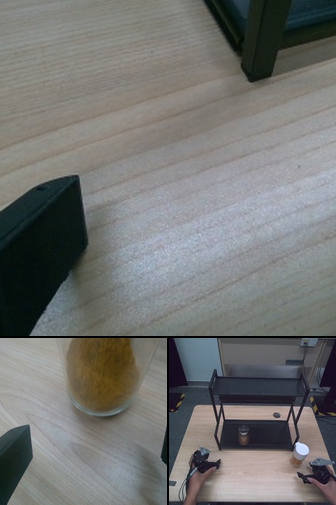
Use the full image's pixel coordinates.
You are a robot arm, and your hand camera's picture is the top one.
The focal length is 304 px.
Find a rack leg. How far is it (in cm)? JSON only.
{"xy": [262, 38], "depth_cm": 8.9}
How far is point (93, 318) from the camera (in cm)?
7.3
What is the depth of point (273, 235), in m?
0.082
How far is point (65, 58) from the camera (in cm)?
10.9
